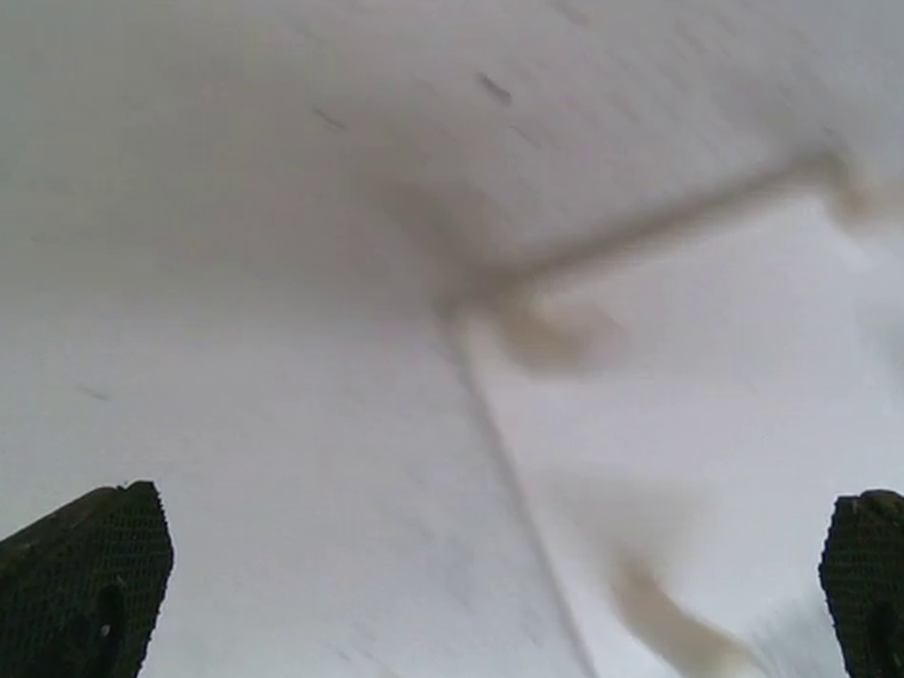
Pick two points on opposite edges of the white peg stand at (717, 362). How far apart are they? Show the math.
Real size ≈ 12.9 cm
Edges: (665, 232), (811, 594)
Size in pixels = √((811 − 665)² + (594 − 232)²) = 390 px
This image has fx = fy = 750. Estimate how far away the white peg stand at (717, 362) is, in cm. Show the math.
Depth = focal length × real size ÷ size in pixels = 750 × 12.9 ÷ 390 = 24.8 cm
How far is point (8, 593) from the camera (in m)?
0.067
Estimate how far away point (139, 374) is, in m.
0.223
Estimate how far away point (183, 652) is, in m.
0.207
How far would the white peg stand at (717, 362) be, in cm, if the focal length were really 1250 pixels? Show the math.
Depth = focal length × real size ÷ size in pixels = 1250 × 12.9 ÷ 390 = 41.3 cm
